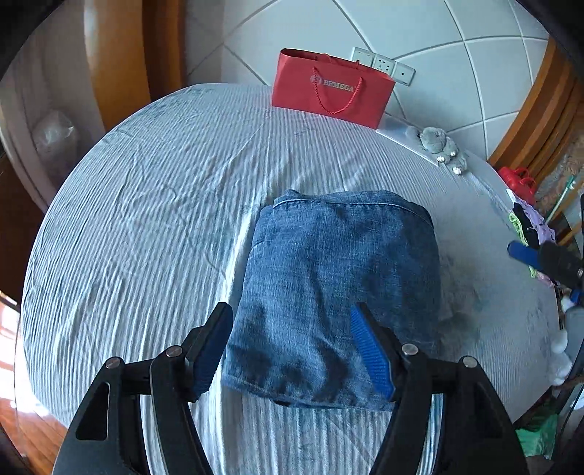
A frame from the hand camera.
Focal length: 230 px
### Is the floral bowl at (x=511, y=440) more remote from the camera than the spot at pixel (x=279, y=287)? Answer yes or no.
Not in view

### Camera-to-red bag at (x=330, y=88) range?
15.0 inches

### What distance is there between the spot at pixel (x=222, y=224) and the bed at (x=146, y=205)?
4.9 inches

